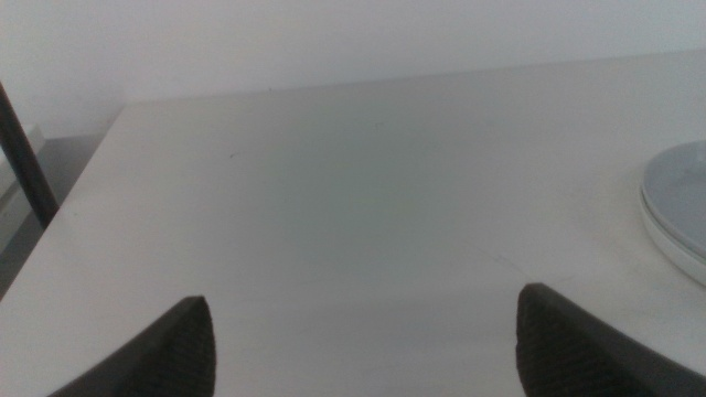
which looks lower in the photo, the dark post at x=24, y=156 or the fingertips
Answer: The fingertips.
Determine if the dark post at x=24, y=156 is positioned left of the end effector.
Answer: Yep.
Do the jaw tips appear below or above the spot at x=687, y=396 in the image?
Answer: Above.
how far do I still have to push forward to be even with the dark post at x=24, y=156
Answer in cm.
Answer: 29.6 centimetres.
